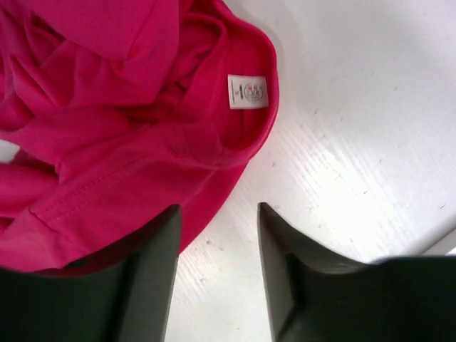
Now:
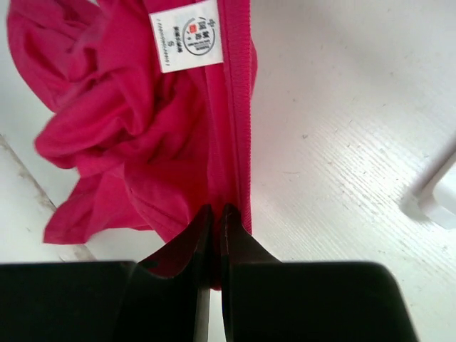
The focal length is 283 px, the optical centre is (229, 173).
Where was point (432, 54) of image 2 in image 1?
[428, 152]
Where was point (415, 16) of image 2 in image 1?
[423, 105]
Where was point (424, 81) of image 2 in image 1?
[414, 178]
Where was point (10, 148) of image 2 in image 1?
out of view
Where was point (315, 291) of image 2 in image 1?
on the gripper
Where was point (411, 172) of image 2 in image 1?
hidden
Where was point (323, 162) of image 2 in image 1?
hidden
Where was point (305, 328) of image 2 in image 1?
on the gripper
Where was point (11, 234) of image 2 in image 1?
out of view
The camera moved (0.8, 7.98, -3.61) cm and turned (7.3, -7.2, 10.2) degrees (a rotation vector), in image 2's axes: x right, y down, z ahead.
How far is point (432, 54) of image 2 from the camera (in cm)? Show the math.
Match in image 1: (428, 152)
Lens distortion: small
Corrected for the turn = (428, 152) rotated by (-7.3, 7.2, -10.2) degrees = (480, 146)
Disparity in y = 146 - 54 = 92 px
Pixels from centre = 146 - 173 = -27 px
Depth = (focal length · move down - pixels from centre · move ahead) / disparity = (283 · 7.98 - (-27) · (-3.61)) / 92 = (2258.34 - 97.47) / 92 = 2160.87 / 92 = 23.5 cm
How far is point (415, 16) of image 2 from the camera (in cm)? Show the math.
Match in image 1: (423, 105)
Lens distortion: small
Corrected for the turn = (423, 105) rotated by (-7.3, 7.2, -10.2) degrees = (459, 99)
Disparity in y = 99 - 16 = 83 px
Pixels from centre = 99 - 173 = -74 px
Depth = (focal length · move down - pixels from centre · move ahead) / disparity = (283 · 7.98 - (-74) · (-3.61)) / 83 = (2258.34 - 267.14) / 83 = 1991.2 / 83 = 24.0 cm
